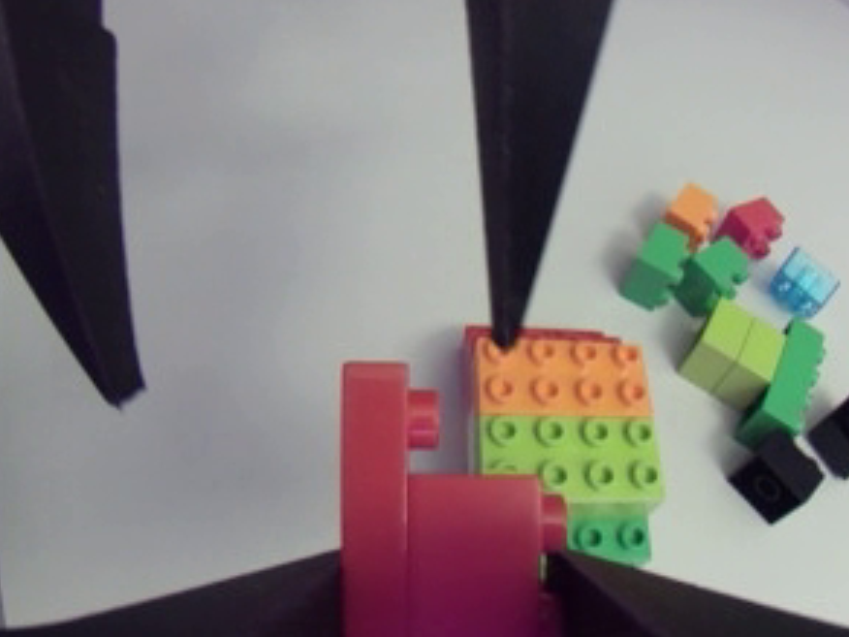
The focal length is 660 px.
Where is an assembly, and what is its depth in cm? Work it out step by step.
Position in the image: (568, 437)
Edges: (476, 452), (658, 441)
Size in the image = sqrt((658 - 476)**2 + (452 - 441)**2) = 182 px
True size ~ 6.3 cm
Distance from the camera = focal length * true size / size in the image = 660 * 6.3 / 182 = 22.8 cm
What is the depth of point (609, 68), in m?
0.43
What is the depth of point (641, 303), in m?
0.32
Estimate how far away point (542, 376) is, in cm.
23.3
